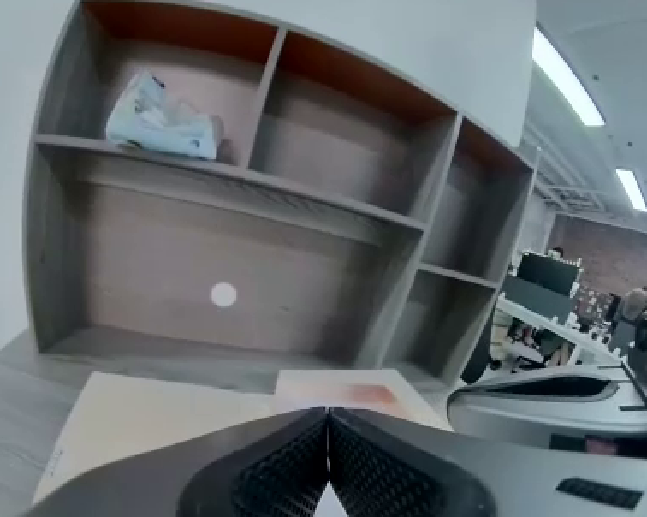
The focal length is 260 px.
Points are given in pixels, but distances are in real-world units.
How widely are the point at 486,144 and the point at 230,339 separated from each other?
0.667 meters

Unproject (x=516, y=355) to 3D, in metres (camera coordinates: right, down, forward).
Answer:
(2.406, 1.169, 2.642)

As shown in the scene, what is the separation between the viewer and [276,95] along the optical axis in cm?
42.2

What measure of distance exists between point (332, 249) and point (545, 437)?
46.8 cm

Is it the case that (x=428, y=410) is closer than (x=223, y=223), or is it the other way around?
(x=428, y=410)

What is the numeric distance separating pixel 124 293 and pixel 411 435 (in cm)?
54.6

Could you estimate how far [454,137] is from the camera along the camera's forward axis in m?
0.396

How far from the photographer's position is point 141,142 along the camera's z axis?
0.255 metres

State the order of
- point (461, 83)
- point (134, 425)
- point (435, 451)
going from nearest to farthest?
point (435, 451)
point (134, 425)
point (461, 83)

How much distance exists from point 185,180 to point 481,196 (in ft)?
2.173

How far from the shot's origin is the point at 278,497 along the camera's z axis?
0.210ft

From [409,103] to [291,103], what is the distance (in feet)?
0.691

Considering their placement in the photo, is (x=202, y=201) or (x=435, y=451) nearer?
(x=435, y=451)

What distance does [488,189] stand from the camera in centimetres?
58.1

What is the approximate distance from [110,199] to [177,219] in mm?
130

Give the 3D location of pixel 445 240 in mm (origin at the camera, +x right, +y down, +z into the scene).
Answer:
(299, -47, 600)

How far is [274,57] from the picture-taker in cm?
29.5

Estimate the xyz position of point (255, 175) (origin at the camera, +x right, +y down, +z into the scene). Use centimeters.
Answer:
(-8.9, -11.1, 33.2)

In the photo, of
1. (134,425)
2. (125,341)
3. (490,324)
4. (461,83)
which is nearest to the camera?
(134,425)

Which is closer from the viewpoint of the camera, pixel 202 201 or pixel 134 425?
pixel 134 425

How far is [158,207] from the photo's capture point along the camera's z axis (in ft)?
1.356

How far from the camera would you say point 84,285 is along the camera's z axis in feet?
1.298

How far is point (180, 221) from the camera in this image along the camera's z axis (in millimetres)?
432
